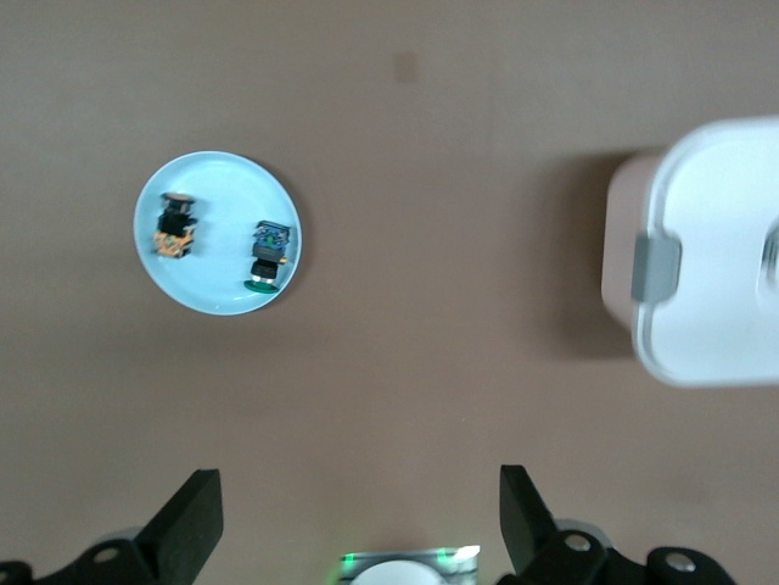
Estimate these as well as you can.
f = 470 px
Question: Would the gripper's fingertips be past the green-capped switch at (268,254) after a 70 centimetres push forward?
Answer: yes

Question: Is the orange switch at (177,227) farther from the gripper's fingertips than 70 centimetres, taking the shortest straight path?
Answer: no

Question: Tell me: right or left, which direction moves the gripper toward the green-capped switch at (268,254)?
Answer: left

